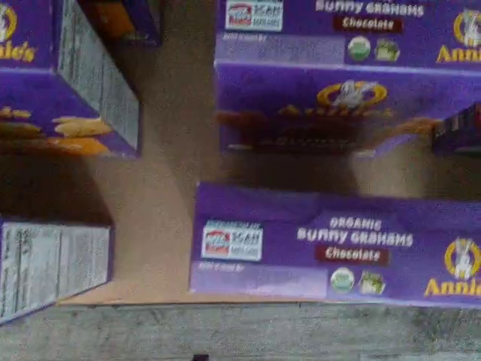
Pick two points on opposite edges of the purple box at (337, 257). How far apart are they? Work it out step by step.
True size ≈ 4.3 cm
Endpoints: (334, 301), (342, 197)
Size in the image = √((342 - 334)² + (301 - 197)²) = 104 px
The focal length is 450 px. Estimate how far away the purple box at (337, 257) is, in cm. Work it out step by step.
Depth = focal length × true size / size in the image = 450 × 4.3 / 104 = 18.6 cm
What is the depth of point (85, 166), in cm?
38.6
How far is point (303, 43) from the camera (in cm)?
19.9
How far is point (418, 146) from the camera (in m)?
0.41
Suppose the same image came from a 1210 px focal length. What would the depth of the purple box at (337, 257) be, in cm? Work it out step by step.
Depth = focal length × true size / size in the image = 1210 × 4.3 / 104 = 50.0 cm
